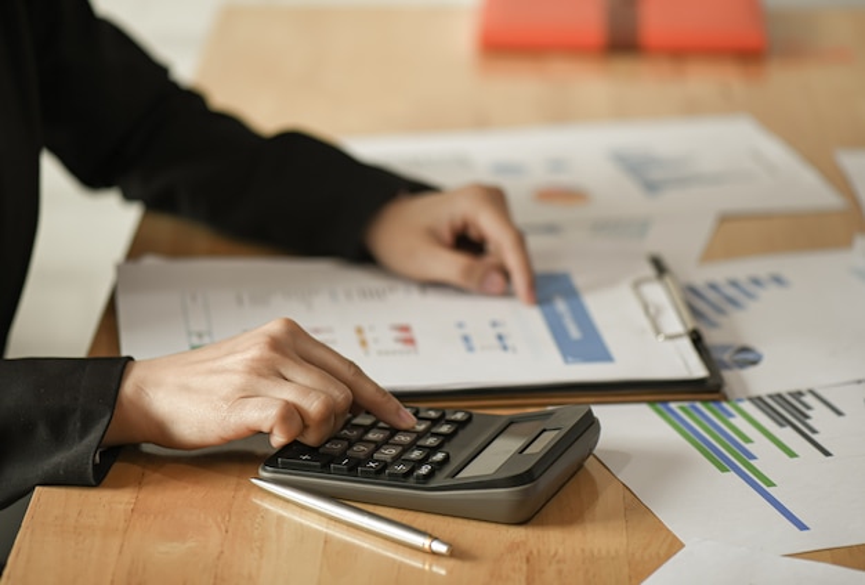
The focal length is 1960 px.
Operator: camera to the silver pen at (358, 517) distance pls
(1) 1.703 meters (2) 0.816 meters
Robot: 2
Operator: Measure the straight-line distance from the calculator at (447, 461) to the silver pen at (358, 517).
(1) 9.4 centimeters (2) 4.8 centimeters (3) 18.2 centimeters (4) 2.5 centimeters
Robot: 2
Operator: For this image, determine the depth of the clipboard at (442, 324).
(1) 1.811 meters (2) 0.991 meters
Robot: 2
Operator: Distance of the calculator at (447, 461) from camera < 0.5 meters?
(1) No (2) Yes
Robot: 1
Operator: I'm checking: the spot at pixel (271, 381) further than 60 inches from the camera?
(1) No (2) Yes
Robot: 1
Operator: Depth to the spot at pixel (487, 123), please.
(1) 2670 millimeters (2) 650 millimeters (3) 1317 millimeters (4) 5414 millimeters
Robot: 3
